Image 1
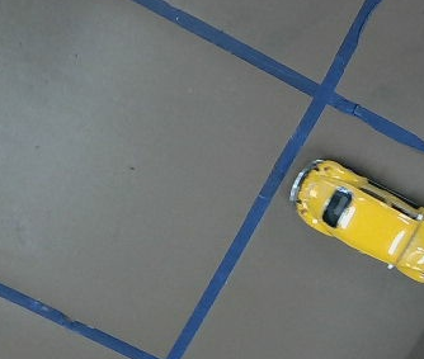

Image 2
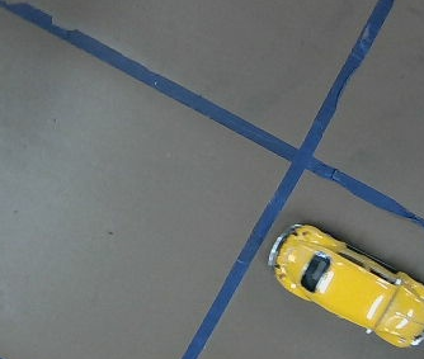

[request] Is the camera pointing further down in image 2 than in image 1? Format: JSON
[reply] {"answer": "no"}
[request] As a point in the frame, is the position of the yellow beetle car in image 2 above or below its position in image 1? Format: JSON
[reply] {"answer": "below"}
